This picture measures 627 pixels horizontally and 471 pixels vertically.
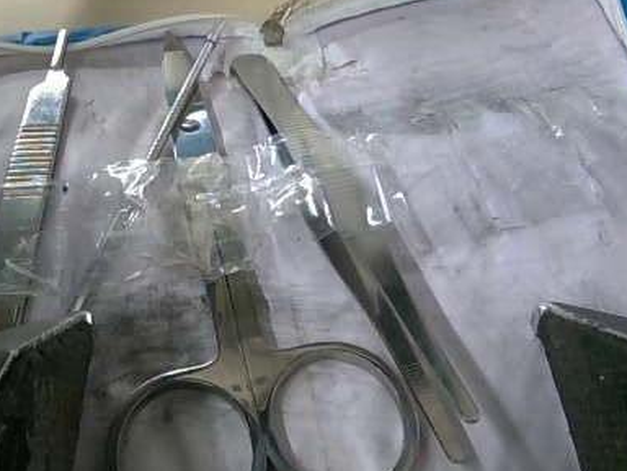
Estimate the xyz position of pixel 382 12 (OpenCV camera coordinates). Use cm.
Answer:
(1.7, -5.5, 16.6)

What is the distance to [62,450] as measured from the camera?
0.08 meters

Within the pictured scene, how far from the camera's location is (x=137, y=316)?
0.339 feet

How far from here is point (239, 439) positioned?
90 millimetres

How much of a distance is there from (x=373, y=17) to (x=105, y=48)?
0.220 feet

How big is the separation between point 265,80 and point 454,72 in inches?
1.67

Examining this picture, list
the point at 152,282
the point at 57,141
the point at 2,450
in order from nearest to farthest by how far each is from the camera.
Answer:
1. the point at 2,450
2. the point at 152,282
3. the point at 57,141

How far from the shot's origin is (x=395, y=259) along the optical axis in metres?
0.11

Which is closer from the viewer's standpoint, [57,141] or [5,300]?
[5,300]

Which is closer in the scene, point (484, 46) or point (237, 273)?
point (237, 273)

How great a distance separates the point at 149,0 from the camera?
0.19 meters

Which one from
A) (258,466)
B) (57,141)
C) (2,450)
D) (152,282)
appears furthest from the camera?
(57,141)

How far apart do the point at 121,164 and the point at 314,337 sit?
0.188 feet

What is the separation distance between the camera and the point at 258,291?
10.7 centimetres

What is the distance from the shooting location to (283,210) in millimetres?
119

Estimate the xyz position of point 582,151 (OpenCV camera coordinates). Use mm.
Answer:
(51, -16, 128)

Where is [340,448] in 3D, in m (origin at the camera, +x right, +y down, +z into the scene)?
(0.004, 0.030, 0.090)

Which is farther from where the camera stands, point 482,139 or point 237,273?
point 482,139

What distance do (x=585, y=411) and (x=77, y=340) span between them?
2.87 inches

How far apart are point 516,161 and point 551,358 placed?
0.04 metres

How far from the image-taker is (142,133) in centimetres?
13.7

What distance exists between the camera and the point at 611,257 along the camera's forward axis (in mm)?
111

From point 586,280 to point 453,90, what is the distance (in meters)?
0.06
